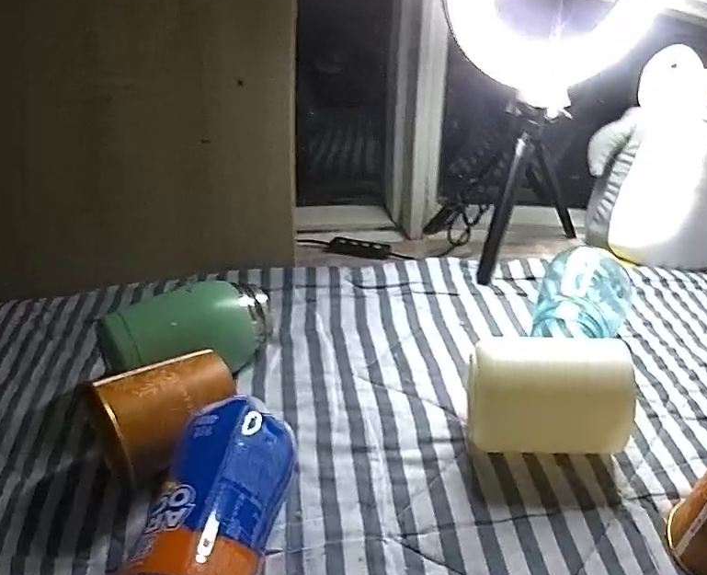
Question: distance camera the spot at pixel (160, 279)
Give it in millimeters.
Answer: About 573 millimeters.

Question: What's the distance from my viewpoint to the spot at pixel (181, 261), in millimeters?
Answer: About 571 millimeters.

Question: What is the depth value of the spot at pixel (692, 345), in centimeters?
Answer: About 45.6 centimeters.

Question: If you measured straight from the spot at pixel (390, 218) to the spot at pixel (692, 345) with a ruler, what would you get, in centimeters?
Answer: About 38.7 centimeters.

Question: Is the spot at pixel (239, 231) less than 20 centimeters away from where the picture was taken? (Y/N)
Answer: N.

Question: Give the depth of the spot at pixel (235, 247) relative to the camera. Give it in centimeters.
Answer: About 57.0 centimeters.

